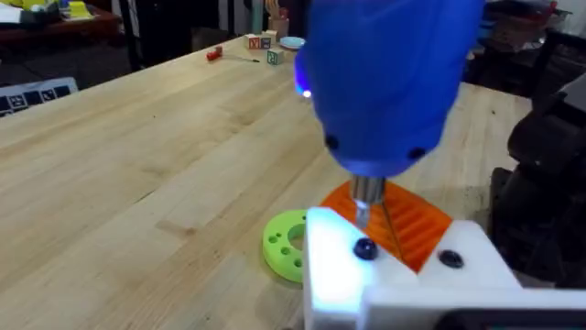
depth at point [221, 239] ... 0.366 m
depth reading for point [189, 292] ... 0.312 m
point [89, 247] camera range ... 0.342 m
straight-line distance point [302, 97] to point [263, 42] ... 0.304 m
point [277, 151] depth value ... 0.515 m
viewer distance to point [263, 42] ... 0.898 m
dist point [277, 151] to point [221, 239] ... 0.190 m
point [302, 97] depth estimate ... 0.684 m
